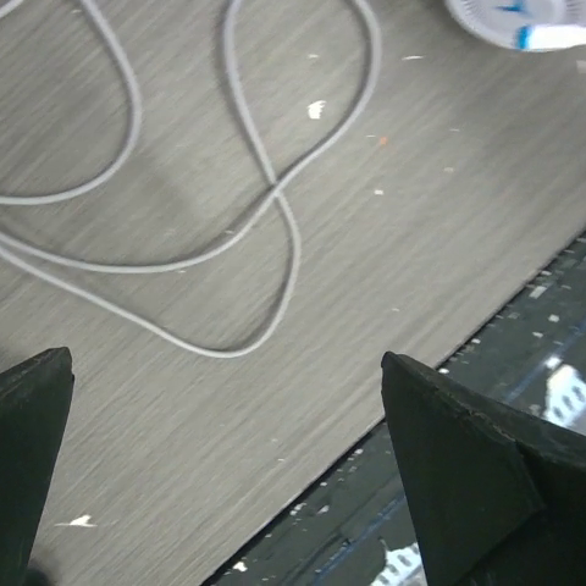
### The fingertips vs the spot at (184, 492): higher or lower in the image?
higher

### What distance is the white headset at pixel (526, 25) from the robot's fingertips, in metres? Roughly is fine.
0.23 m

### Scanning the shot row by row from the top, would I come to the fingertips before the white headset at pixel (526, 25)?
no

